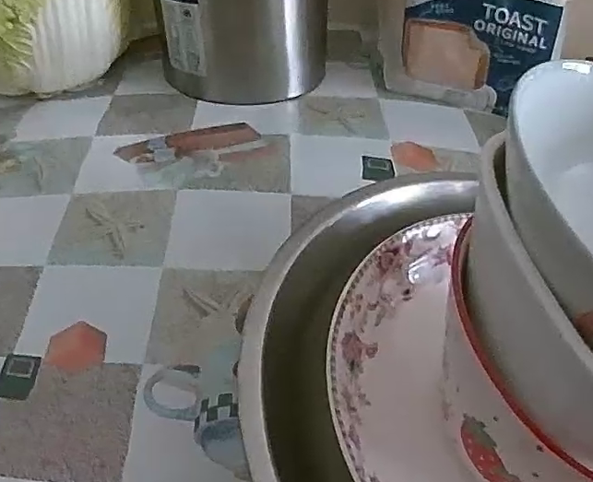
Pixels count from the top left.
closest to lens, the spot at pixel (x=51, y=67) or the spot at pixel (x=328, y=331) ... The spot at pixel (x=328, y=331).
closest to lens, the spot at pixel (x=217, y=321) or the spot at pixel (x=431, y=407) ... The spot at pixel (x=431, y=407).
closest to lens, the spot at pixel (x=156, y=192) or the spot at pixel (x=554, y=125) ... The spot at pixel (x=554, y=125).
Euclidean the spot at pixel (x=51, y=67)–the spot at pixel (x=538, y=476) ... 395 mm.
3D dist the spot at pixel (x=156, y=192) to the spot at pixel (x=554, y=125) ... 242 mm.
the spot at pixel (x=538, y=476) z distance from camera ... 138 mm.
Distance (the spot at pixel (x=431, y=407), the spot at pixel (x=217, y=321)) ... 111 mm.
